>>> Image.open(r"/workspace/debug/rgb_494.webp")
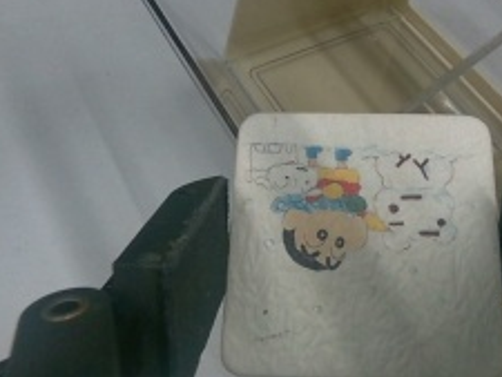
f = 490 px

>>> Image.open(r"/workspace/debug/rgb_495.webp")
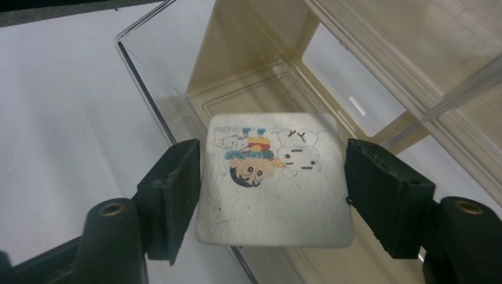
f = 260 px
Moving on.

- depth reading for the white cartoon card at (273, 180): 86 mm.
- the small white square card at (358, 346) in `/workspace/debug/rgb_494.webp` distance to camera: 80 mm.
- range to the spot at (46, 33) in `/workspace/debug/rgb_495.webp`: 225 mm.
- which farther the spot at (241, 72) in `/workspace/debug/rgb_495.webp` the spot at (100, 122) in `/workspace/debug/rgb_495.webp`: The spot at (241, 72) in `/workspace/debug/rgb_495.webp`.
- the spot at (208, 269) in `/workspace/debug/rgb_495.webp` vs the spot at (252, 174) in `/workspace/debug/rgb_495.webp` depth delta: 79 mm.
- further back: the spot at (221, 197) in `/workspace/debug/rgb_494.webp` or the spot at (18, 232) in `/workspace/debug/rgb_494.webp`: The spot at (18, 232) in `/workspace/debug/rgb_494.webp`.
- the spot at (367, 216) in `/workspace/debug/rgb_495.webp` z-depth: 78 mm.
